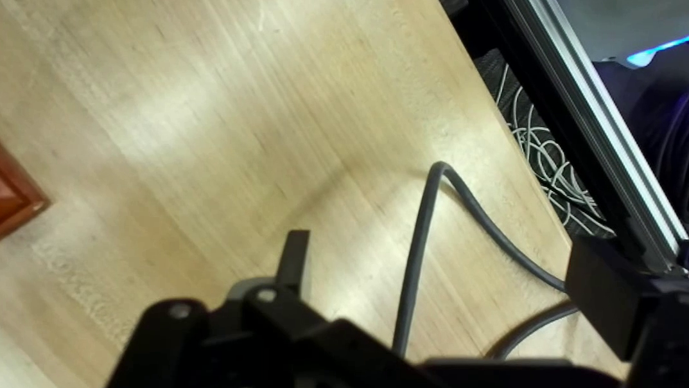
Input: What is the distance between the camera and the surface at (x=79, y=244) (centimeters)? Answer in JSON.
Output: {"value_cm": 20.7}
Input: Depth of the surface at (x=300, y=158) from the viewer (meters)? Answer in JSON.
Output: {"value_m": 0.239}
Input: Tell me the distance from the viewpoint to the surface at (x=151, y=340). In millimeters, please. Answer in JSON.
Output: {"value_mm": 95}
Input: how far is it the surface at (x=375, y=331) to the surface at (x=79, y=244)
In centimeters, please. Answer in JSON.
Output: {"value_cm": 15.0}
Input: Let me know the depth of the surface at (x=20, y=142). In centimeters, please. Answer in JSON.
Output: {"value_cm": 20.0}
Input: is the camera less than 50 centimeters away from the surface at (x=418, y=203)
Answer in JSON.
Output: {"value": true}
